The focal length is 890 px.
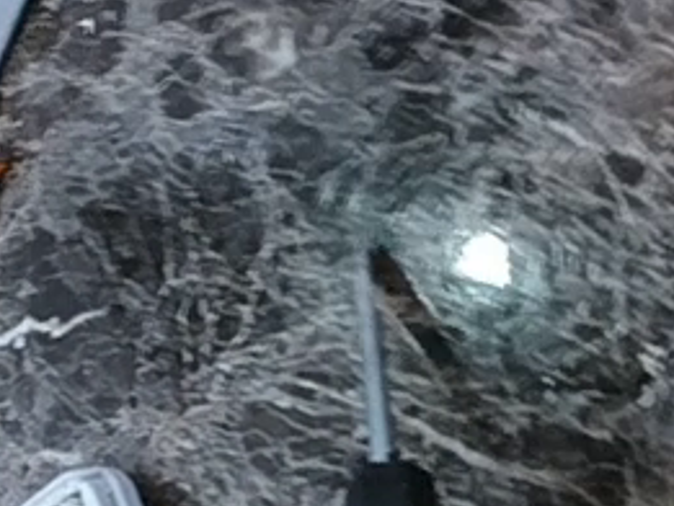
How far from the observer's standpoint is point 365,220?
0.16 meters

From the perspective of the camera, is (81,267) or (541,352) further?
(81,267)

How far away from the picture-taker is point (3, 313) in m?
0.23

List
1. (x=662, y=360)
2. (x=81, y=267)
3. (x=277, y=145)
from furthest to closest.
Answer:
(x=81, y=267), (x=277, y=145), (x=662, y=360)

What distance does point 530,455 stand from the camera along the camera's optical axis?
0.13 meters

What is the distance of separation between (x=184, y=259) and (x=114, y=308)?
25 mm

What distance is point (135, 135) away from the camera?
20.4cm

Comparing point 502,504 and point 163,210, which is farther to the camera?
point 163,210

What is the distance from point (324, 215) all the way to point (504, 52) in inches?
1.78

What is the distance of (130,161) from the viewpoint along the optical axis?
0.668ft

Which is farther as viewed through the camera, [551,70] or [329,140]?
[329,140]

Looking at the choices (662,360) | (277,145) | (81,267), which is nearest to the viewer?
(662,360)

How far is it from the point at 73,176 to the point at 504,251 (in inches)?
4.79

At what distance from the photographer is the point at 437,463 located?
14.4 cm

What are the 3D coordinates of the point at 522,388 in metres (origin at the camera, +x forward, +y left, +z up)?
(0.137, -0.029, -0.021)

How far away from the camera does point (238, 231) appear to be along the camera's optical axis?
0.18 meters

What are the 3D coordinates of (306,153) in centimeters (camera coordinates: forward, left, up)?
(17.1, 0.6, 1.9)

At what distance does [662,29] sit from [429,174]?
47mm

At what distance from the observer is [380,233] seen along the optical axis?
15.8 cm

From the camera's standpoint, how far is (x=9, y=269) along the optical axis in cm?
23.0

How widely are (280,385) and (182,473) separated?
33mm

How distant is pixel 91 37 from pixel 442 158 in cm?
11.6

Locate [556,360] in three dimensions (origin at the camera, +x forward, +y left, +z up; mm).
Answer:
(134, -34, -17)
